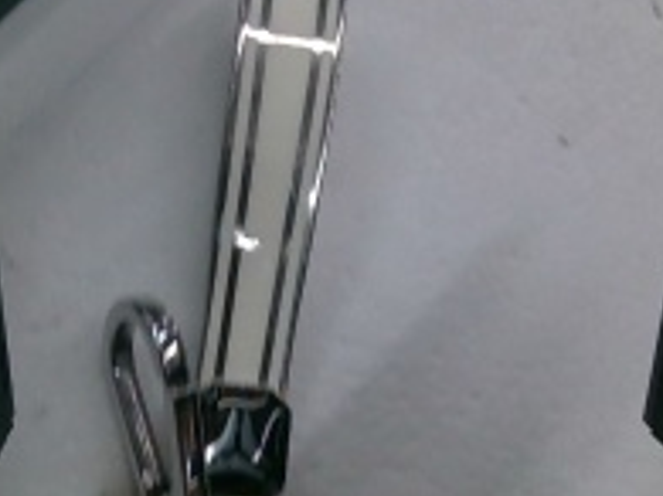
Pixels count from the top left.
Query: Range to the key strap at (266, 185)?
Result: 12.4 centimetres
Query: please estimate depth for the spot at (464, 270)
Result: 13.8 centimetres
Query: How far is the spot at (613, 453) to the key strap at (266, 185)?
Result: 7.7 centimetres
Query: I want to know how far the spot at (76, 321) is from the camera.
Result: 12.1 centimetres
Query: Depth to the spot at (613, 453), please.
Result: 13.5 centimetres
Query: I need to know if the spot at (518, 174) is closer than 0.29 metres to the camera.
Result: yes
